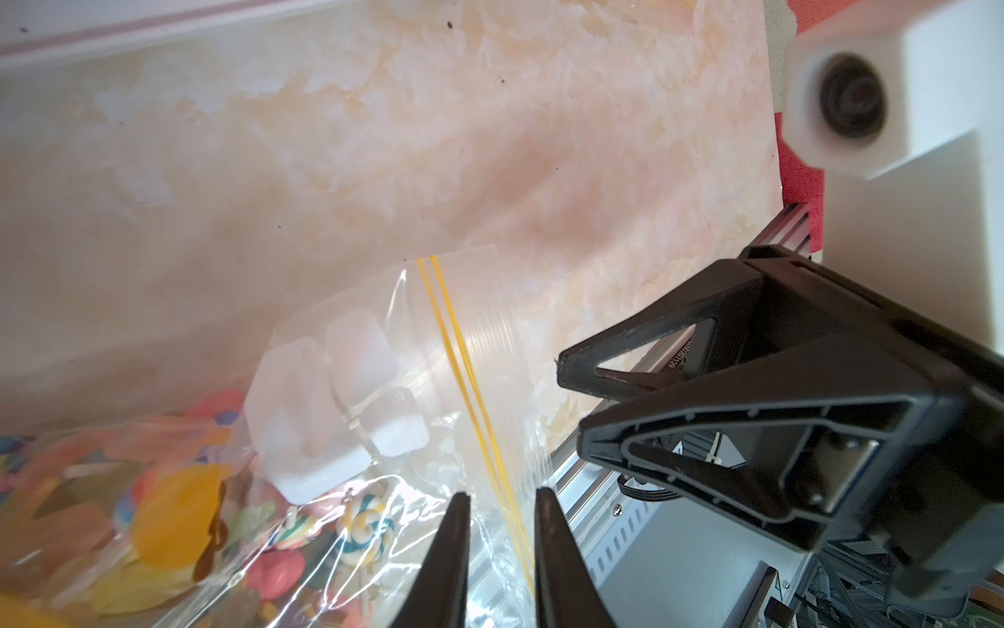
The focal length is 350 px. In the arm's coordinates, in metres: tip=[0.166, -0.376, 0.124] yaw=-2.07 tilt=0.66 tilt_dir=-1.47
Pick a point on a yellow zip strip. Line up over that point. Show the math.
Yellow zip strip: at (507, 515)
Spot straight below the gripper: (383, 388)
Gap right in the image ≈ 0.013 m
Gap up in the image ≈ -0.015 m
Image right, in the arm's axes = (cos(yaw), sin(yaw)) = (cos(-2.07), sin(-2.07)) = (-0.479, -0.878)
Image up, in the arm's axes = (-sin(yaw), cos(yaw)) = (0.878, -0.479)
Move = gap right × image right + gap up × image up = 0.013 × (-0.479, -0.878) + (-0.015) × (0.878, -0.479) = (-0.019, -0.004) m
Goal = tip + move = (0.166, -0.376) + (-0.019, -0.004) = (0.147, -0.380) m
Distance to move = √((-0.019)² + (-0.004)²) = 0.019 m
Already lined up (within 0.02 m)? 0.019 < 0.02, so yes
